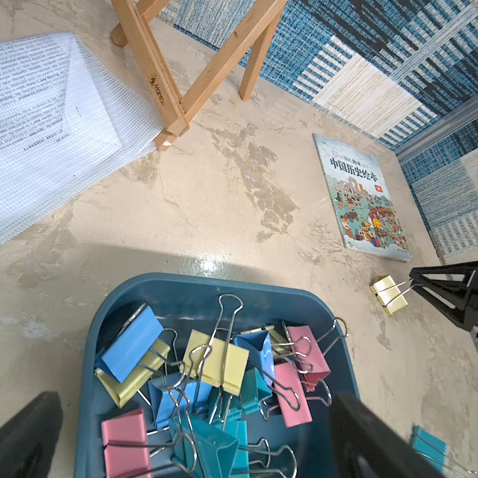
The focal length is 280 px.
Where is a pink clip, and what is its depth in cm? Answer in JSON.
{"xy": [126, 462], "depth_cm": 19.2}
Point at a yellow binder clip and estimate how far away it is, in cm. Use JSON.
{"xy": [120, 392], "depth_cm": 19.6}
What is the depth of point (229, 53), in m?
0.28
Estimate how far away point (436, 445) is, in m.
0.38
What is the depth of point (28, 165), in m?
0.25
